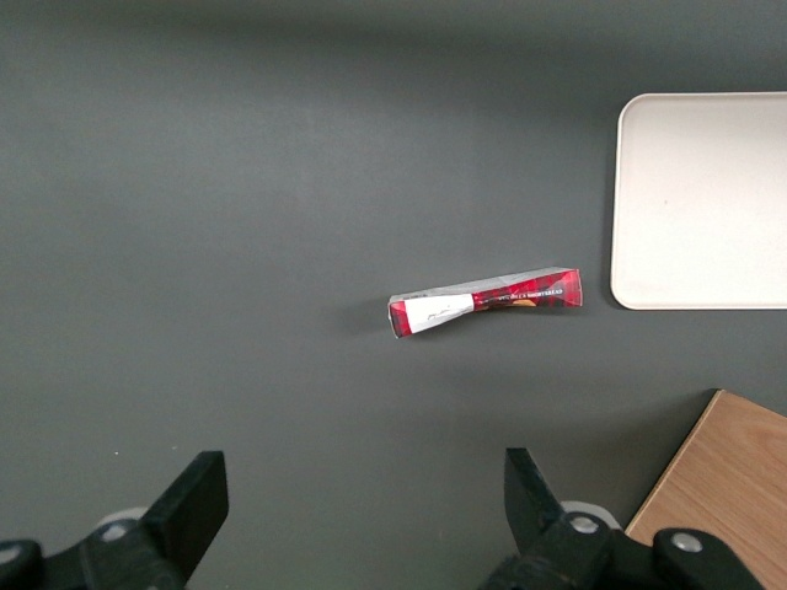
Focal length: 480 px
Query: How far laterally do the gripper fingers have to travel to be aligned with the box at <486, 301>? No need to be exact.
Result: Right: 11 cm.
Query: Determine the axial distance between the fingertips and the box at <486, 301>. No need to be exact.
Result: 35 cm.
